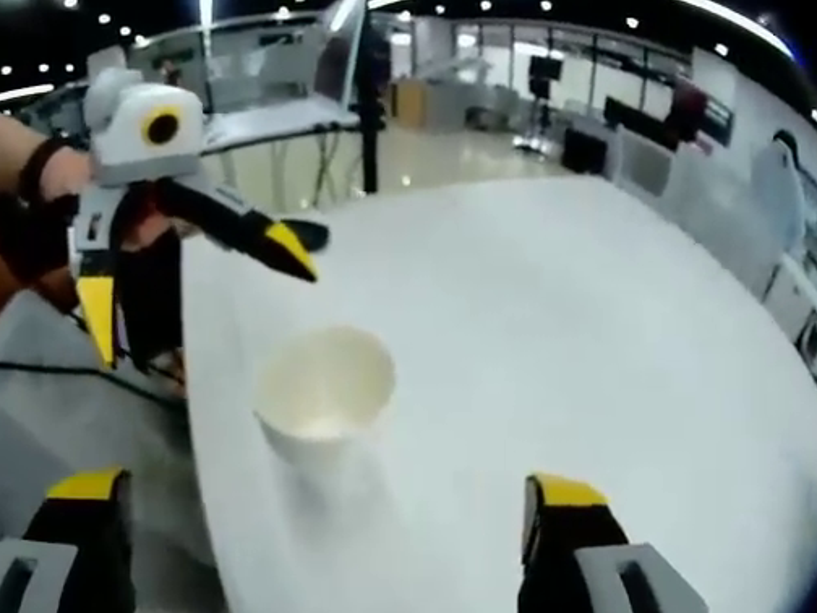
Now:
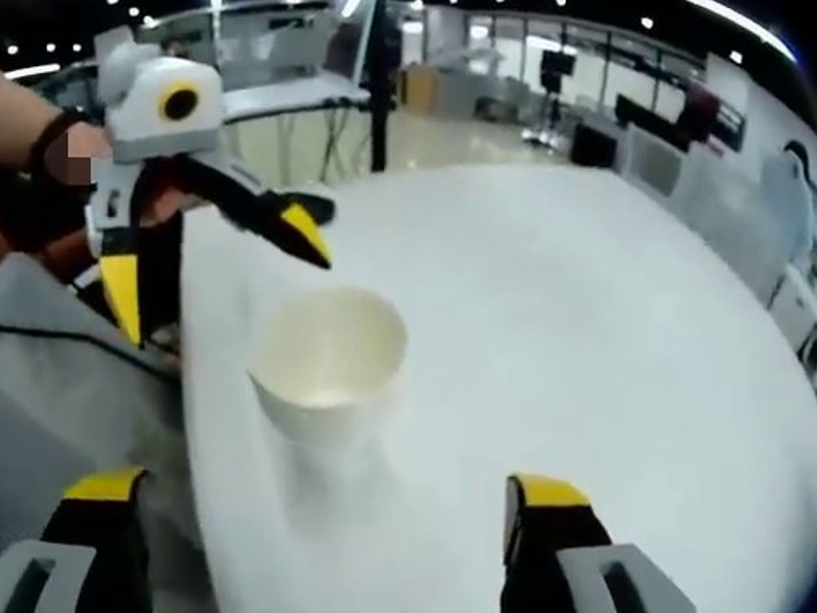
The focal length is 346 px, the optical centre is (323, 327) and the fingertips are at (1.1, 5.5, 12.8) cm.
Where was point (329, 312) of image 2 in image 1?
[322, 351]
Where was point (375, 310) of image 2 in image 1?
[366, 349]
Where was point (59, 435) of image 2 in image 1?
[67, 462]
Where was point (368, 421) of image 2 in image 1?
[364, 447]
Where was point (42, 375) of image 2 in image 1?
[51, 405]
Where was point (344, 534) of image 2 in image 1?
[344, 549]
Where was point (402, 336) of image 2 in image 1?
[393, 372]
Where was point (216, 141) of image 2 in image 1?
[198, 165]
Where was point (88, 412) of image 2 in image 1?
[95, 440]
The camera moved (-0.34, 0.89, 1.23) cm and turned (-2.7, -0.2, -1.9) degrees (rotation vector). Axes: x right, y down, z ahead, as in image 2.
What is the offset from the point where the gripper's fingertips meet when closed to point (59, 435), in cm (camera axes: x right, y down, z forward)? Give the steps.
Same point in image 1: (67, 462)
Lens distortion: too large to triangulate
Estimated depth ≈ 16.4 cm
Right of the camera ≈ -16.9 cm
Down from the camera ≈ 6.9 cm
From the fingertips = (right, down, depth) - fingertips = (-16.9, 6.9, 16.4) - (1.1, 5.5, 12.8) = (-18.0, 1.4, 3.6) cm
Between the fingers? no
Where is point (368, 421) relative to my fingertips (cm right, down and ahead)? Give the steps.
Same point in image 1: (364, 447)
Lens distortion: small
Corrected for the turn = (364, 447) rotated by (2.7, 0.2, 1.9) degrees = (361, 430)
Disparity in y = 430 - 421 = 9 px, too small to triangulate
Estimated depth ≈ 13.7 cm
Right of the camera ≈ 1.8 cm
Down from the camera ≈ 3.9 cm
From the fingertips = (right, down, depth) - fingertips = (1.8, 3.9, 13.7) - (1.1, 5.5, 12.8) = (0.7, -1.6, 0.9) cm
Between the fingers? maybe
